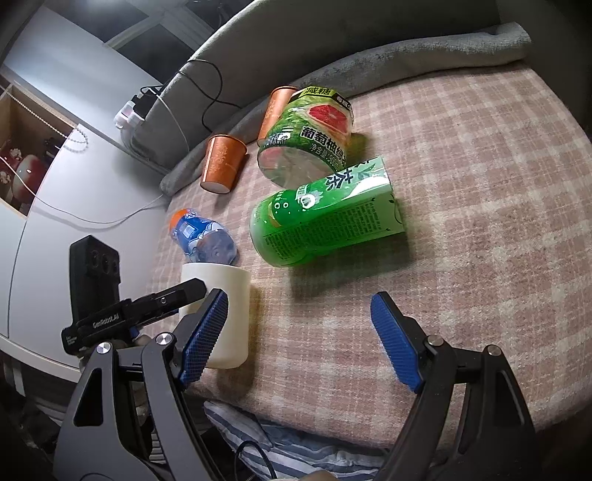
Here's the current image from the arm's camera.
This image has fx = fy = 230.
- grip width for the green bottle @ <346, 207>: 0.051 meters
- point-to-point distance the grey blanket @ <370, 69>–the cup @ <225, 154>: 0.247 meters
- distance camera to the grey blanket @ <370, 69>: 0.224 meters
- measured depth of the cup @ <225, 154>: 0.328 meters
